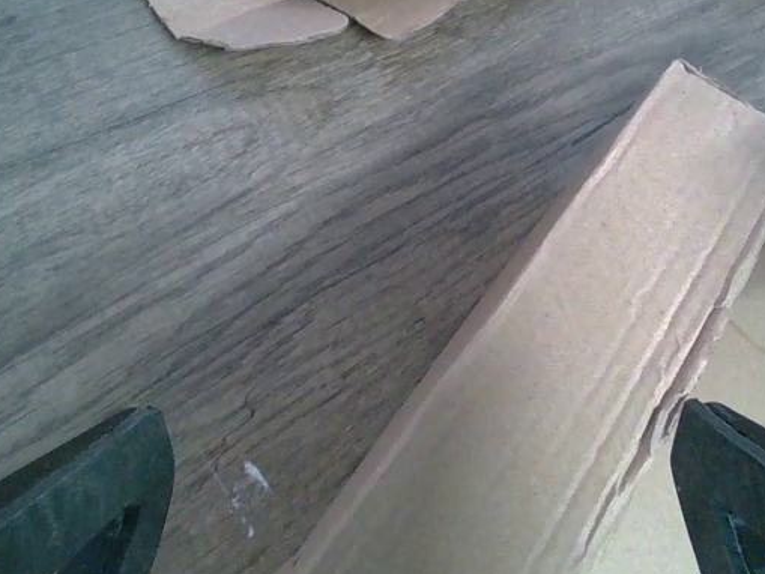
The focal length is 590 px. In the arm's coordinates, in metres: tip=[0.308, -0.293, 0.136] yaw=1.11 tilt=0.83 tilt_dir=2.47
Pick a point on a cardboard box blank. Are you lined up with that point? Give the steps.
Cardboard box blank: at (498, 475)
Spot straight below the gripper: (390, 444)
Error right in the picture ≈ 0.022 m
Error up in the picture ≈ -0.006 m
Picture right, in the arm's axes = (cos(yaw), sin(yaw)) = (cos(1.11), sin(1.11)) = (0.445, 0.896)
Picture up, in the arm's axes = (-sin(yaw), cos(yaw)) = (-0.896, 0.445)
Move = error right × picture right + error up × picture up = 0.022 × (0.445, 0.896) + (-0.006) × (-0.896, 0.445) = (0.015, 0.017) m
Goal = tip + move = (0.308, -0.293) + (0.015, 0.017) = (0.323, -0.276) m
Length of the move = √(0.015² + 0.017²) = 0.023 m
Lined up (within 0.02 m)? 0.023 ≥ 0.02, so no
